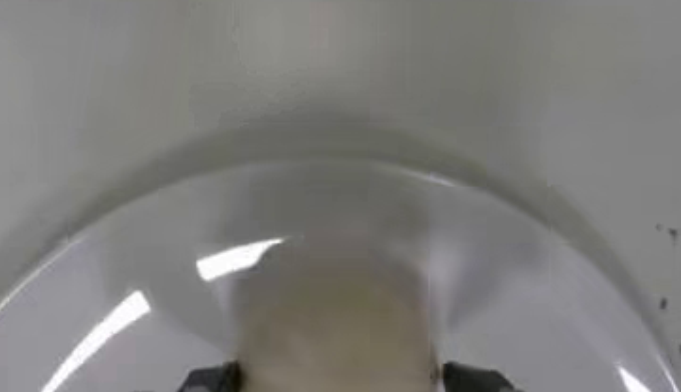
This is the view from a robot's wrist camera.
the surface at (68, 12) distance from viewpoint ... 0.25 m
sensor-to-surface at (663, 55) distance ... 0.29 m
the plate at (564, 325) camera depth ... 0.26 m
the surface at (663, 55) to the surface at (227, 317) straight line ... 0.23 m
